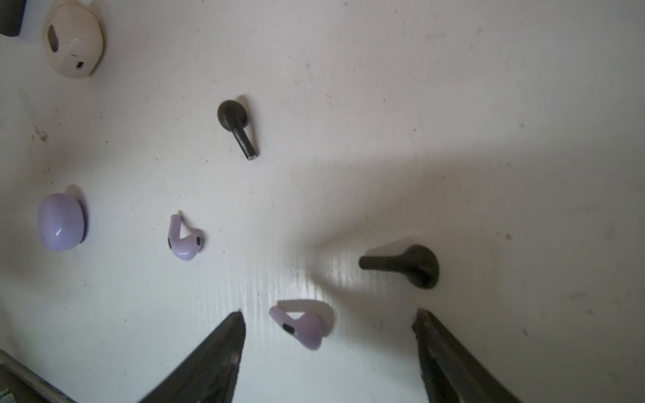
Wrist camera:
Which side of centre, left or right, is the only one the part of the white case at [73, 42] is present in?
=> Left.
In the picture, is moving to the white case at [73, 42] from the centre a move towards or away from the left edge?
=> Towards.
